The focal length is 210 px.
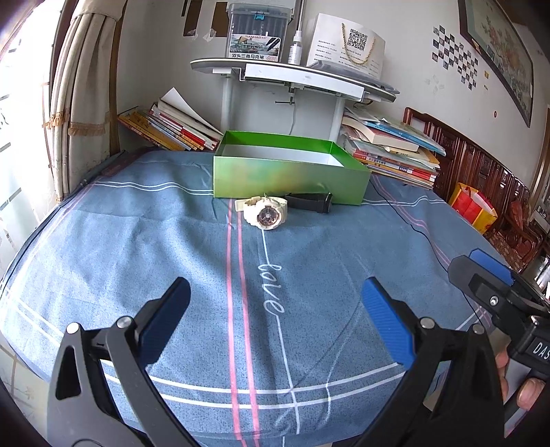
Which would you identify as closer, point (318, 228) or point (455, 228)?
point (318, 228)

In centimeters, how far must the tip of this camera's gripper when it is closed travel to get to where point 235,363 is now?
8.8

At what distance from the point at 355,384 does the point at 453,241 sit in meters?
0.379

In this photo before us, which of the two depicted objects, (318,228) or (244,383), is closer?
(244,383)

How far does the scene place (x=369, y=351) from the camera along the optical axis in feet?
0.507

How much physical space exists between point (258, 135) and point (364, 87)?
0.272m

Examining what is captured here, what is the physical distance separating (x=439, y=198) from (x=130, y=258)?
0.751 meters

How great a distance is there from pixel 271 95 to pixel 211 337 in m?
0.660

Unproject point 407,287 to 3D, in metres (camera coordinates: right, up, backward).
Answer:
(0.172, -0.090, -0.224)

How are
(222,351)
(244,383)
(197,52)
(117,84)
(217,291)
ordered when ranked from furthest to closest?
(197,52)
(117,84)
(217,291)
(222,351)
(244,383)

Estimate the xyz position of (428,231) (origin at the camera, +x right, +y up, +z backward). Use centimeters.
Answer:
(29.5, -2.6, -33.0)

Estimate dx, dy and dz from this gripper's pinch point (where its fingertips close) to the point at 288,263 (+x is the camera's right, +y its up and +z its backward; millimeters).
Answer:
(16, -18, -111)

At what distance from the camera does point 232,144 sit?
48.0 cm

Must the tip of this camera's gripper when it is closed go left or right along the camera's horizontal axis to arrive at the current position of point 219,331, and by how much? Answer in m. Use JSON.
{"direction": "left", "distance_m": 0.048}

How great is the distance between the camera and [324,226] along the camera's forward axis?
31.4cm

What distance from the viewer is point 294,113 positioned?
25.04 inches

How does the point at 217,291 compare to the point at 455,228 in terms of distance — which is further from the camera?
the point at 455,228

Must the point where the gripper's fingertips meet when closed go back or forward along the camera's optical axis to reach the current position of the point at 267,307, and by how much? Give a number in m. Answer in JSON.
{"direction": "forward", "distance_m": 0.059}

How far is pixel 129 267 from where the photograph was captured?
196 millimetres

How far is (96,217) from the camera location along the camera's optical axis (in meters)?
0.251

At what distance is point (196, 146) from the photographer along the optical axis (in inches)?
19.93

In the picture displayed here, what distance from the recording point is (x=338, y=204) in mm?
379

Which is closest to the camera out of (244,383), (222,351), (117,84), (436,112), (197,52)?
(244,383)

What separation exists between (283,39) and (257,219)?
0.460 metres

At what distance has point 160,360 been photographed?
12.4 cm

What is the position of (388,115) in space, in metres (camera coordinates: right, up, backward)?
(0.434, 0.394, -0.658)

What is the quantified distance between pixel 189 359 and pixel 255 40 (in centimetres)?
59.6
